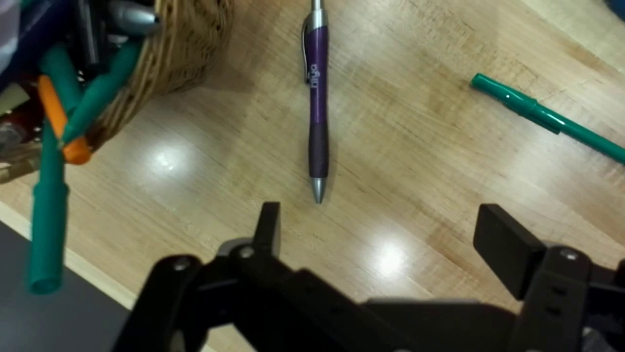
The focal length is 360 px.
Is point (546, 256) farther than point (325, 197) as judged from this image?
No

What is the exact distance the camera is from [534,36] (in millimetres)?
221

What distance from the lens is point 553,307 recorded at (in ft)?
0.276

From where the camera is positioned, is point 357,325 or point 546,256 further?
point 546,256

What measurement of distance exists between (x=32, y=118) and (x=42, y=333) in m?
0.285

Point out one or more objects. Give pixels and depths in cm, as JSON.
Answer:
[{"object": "green marker", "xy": [49, 230], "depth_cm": 11.9}, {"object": "purple pen", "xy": [319, 103], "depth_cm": 23.9}]

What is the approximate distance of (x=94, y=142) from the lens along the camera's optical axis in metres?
0.143

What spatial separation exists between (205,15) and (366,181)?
14.7 cm

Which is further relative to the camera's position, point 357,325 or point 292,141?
point 292,141

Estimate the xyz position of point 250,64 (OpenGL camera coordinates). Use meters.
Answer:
(-0.044, 0.079, -0.251)

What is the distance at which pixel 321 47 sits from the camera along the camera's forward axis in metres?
0.230

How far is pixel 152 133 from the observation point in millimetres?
273

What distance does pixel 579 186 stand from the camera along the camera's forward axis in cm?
23.5

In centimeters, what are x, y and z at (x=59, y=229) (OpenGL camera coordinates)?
(-8.5, -1.8, -12.1)

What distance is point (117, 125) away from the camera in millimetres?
143

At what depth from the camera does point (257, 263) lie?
0.355 feet

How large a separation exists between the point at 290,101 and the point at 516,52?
5.84 inches

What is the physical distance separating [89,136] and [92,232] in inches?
7.73
